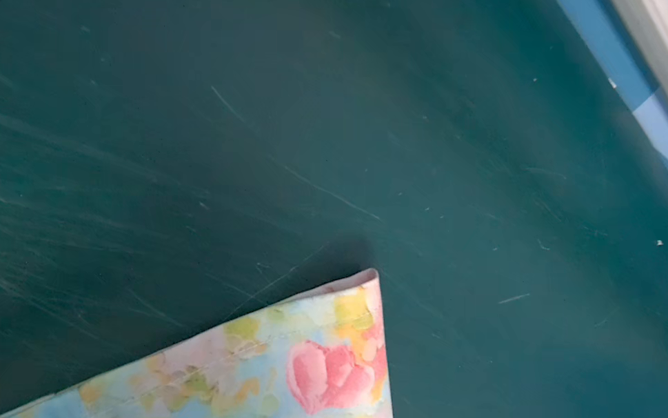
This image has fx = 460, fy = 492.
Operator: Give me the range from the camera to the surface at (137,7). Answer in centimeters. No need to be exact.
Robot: 14
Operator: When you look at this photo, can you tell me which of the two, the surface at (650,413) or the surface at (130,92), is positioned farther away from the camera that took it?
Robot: surface at (650,413)
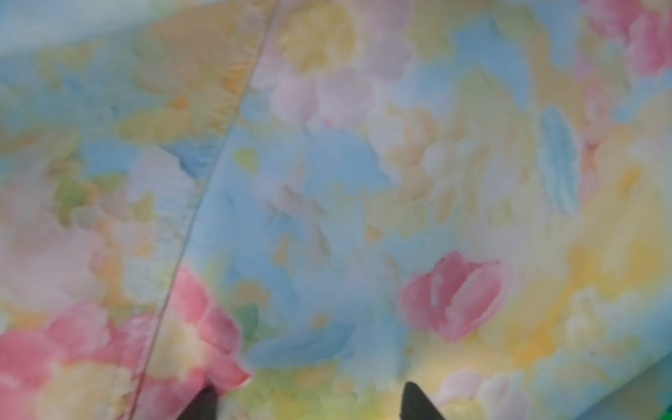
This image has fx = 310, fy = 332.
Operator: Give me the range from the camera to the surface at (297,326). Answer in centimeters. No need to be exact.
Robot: 8
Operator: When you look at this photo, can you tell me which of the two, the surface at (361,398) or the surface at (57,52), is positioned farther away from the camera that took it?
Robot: surface at (361,398)
